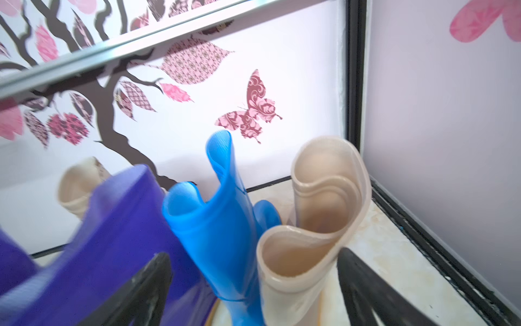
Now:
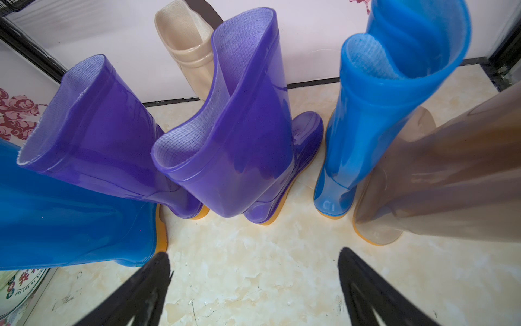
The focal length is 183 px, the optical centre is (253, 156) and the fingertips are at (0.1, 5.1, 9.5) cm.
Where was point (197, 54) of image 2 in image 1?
[85, 203]
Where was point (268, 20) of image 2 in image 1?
[140, 175]
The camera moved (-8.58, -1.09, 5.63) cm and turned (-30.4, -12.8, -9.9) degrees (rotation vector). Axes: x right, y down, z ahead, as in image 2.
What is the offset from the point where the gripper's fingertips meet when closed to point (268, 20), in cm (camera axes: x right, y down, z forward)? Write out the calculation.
Same point in image 1: (140, 175)
Lens distortion: small
Without the rotation = (140, 175) rotated by (30.4, 12.8, 9.9) degrees = (189, 59)
Parallax in x = 189 − 268 = -79 px
Pixels from centre = 189 − 253 = -64 px
Depth = (focal length × move right − pixels from centre × move ahead) / parallax = (183 × (-8.58) − (-64) × 5.63) / (-79) = (-1570.14 − (-360.32)) / (-79) = -1209.82 / (-79) = 15.3 cm
Right of the camera ≈ 1.2 cm
Down from the camera ≈ -10.6 cm
Offset = (right, down, depth) − fingertips = (1.2, -10.6, 15.3) − (0.1, 5.1, 9.5) = (1.1, -15.7, 5.8) cm
Between the fingers? no
